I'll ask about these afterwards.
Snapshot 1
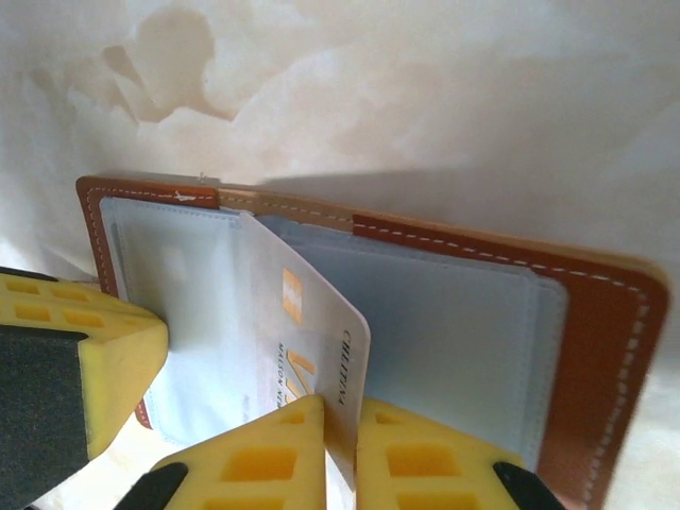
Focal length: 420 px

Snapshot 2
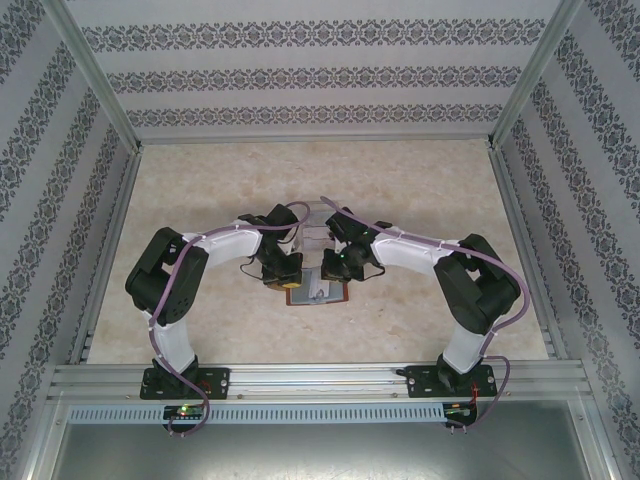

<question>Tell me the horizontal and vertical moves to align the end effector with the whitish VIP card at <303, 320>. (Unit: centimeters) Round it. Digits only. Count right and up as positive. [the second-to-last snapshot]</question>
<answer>-1, 2</answer>
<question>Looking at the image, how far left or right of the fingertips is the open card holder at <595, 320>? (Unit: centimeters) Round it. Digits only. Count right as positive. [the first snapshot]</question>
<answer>5</answer>
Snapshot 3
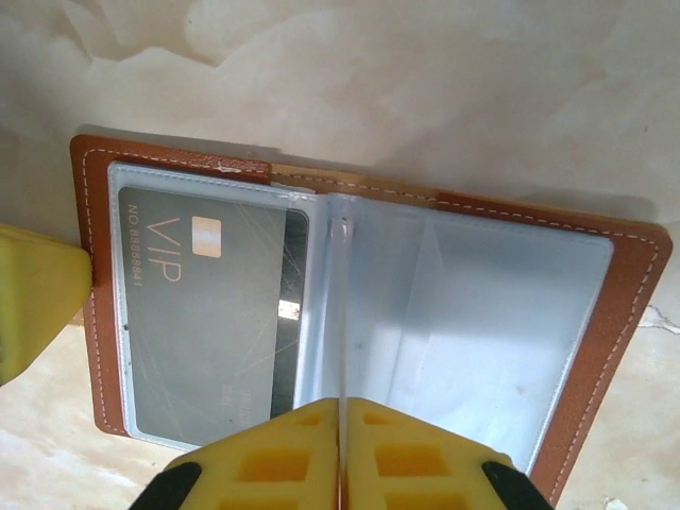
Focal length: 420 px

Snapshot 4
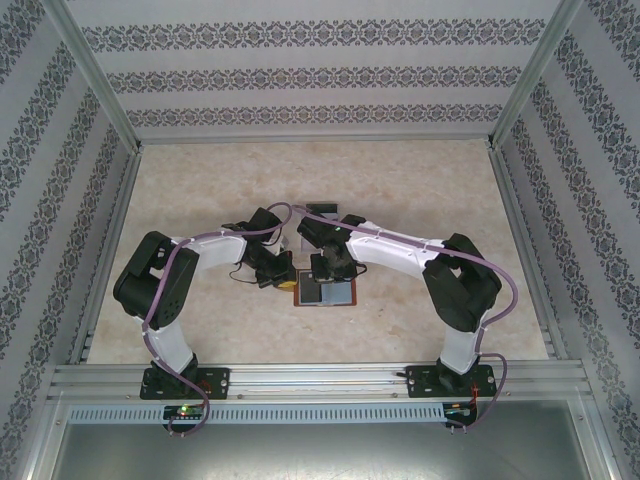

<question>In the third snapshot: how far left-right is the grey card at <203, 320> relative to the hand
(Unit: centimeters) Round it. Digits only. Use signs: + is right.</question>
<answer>-4</answer>
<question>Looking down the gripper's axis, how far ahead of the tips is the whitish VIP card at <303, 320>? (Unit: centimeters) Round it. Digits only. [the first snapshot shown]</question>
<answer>1</answer>
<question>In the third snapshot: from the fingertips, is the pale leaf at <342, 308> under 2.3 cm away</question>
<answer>nope</answer>
